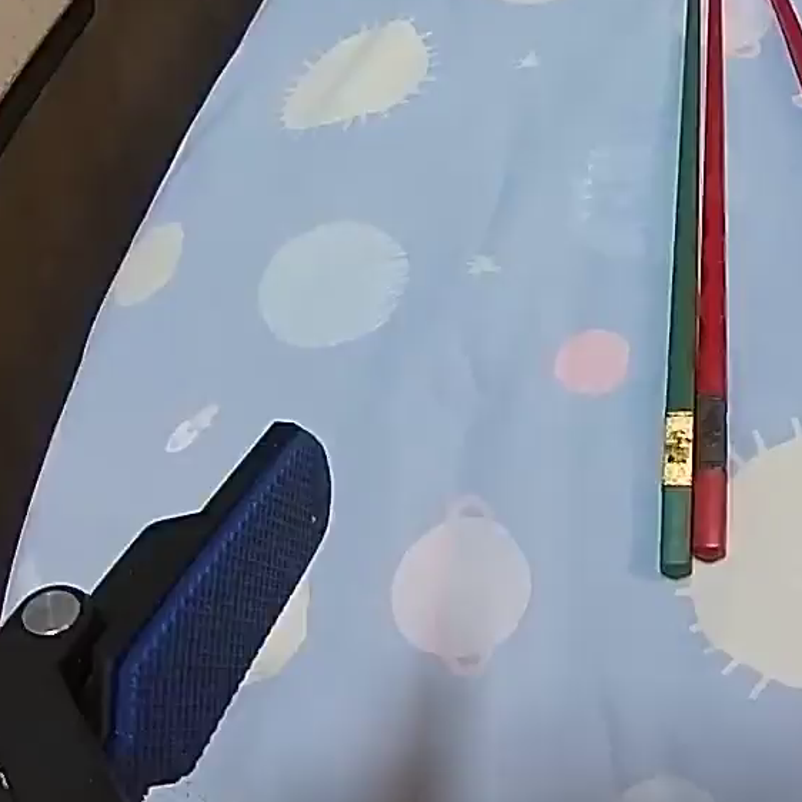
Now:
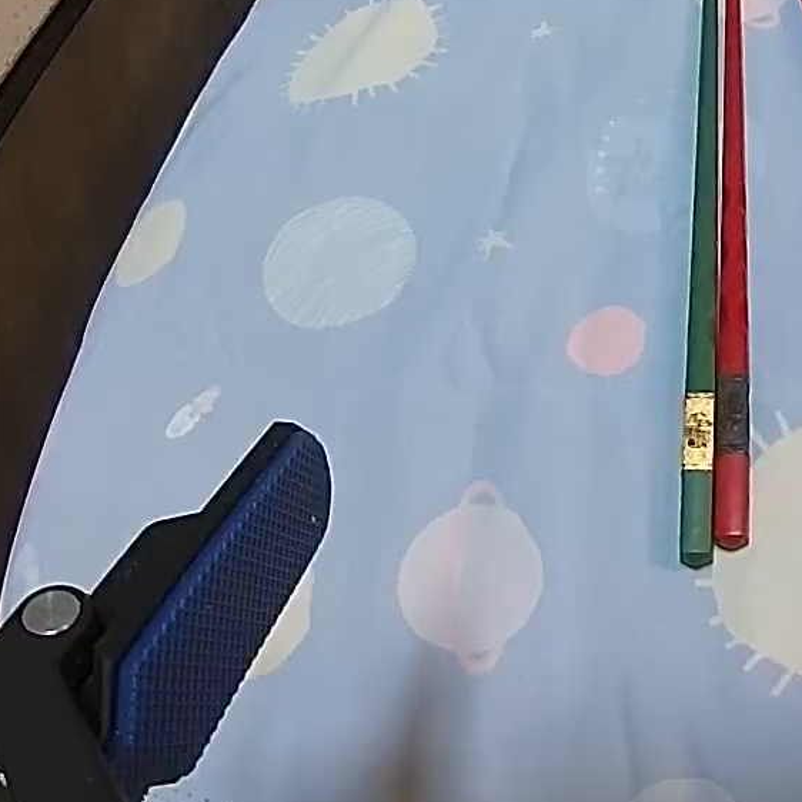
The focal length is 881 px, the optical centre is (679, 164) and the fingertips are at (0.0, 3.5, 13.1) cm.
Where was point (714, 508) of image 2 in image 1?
[692, 522]
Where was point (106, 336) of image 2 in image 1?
[105, 353]
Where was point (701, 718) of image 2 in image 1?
[682, 720]
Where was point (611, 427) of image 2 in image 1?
[594, 443]
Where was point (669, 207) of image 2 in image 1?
[651, 232]
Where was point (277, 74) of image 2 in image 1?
[272, 100]
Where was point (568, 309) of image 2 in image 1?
[554, 330]
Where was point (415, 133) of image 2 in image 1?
[407, 158]
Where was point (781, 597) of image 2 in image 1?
[758, 605]
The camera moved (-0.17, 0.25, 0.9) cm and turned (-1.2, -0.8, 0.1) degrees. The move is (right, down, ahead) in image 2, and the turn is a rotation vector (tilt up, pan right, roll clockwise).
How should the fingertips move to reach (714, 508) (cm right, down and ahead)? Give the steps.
In image 1: (692, 522)
Lens distortion: too large to triangulate
Estimated depth ≈ 17.7 cm
Right of the camera ≈ 0.7 cm
Down from the camera ≈ 7.3 cm
Offset = (right, down, depth) − fingertips = (0.7, 7.3, 17.7) − (0.0, 3.5, 13.1) = (0.7, 3.8, 4.6) cm
Between the fingers? no
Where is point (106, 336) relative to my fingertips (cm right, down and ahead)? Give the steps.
In image 1: (105, 353)
Lens distortion: too large to triangulate
Estimated depth ≈ 23.1 cm
Right of the camera ≈ -18.1 cm
Down from the camera ≈ 5.4 cm
Offset = (right, down, depth) − fingertips = (-18.1, 5.4, 23.1) − (0.0, 3.5, 13.1) = (-18.1, 1.9, 10.0) cm
Between the fingers? no
